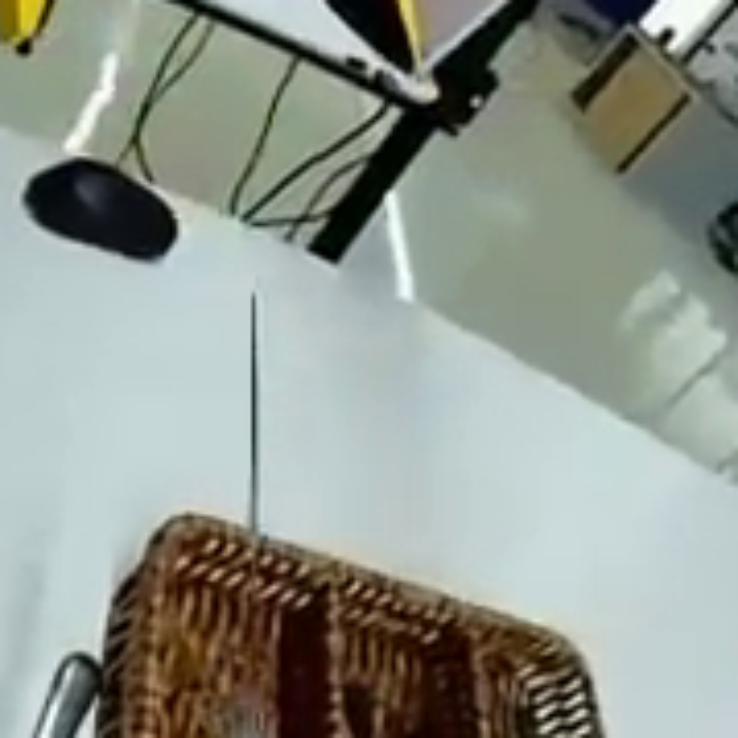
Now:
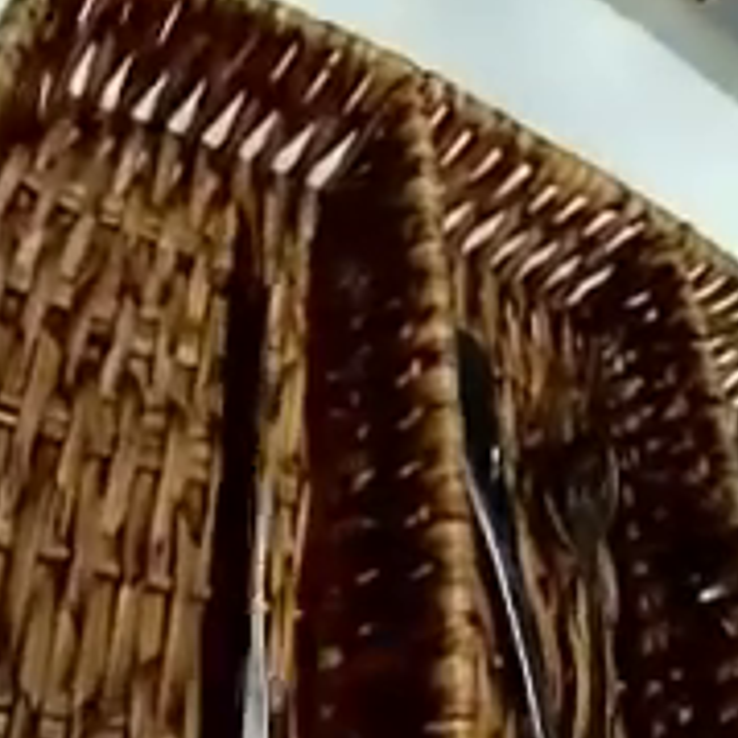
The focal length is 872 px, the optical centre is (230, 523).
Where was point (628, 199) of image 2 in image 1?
[446, 603]
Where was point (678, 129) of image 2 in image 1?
[528, 458]
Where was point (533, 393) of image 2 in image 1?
[394, 706]
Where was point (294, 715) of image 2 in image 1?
out of view
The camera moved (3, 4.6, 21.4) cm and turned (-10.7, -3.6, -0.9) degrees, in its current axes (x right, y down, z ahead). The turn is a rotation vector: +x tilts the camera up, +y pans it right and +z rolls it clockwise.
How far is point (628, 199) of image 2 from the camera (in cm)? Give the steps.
Match in image 1: (446, 603)
Lens distortion: too large to triangulate
Depth ≈ 19.7 cm
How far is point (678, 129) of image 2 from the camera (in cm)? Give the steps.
Match in image 1: (528, 458)
Lens distortion: too large to triangulate
Depth ≈ 37.9 cm
